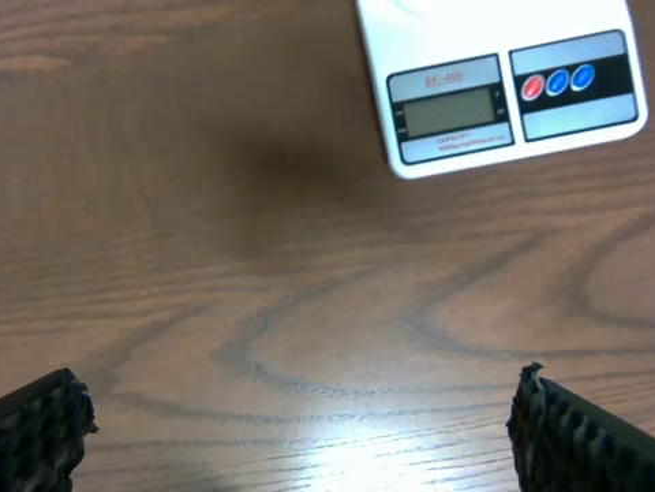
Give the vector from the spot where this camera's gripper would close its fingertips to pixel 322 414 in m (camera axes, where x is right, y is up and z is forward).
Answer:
(0.003, -0.067, 0.171)

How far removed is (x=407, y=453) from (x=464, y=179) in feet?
0.551

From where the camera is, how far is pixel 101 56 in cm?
29.3

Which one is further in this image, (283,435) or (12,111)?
(12,111)

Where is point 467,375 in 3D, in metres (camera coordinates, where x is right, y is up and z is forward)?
(0.083, -0.076, 0.267)

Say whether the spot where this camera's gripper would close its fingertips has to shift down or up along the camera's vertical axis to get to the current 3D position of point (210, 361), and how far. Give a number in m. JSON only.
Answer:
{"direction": "down", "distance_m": 0.037}

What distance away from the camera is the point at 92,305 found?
0.275 m

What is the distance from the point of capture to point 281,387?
0.268m

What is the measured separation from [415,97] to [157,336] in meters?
0.214

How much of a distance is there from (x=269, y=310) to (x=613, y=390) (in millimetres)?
207

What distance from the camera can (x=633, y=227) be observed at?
274mm

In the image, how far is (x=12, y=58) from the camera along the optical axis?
294 mm

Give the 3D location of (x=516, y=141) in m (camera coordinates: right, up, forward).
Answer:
(0.111, 0.061, 0.266)

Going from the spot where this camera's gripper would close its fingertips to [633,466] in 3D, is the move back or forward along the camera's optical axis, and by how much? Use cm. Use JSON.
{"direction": "back", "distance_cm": 2.8}

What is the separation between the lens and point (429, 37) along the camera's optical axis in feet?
0.869

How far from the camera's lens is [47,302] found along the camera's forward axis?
275 mm

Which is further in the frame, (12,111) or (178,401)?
(12,111)

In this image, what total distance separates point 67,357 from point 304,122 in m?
0.213

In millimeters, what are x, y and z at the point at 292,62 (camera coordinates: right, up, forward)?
(-23, 120, 289)

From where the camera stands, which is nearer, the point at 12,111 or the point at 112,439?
the point at 112,439

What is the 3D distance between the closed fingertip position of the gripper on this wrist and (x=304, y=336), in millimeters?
177

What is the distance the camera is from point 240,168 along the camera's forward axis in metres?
0.282

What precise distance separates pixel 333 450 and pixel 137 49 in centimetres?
28.8

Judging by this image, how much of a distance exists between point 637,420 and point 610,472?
0.242 meters

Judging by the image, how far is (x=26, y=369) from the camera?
271 mm
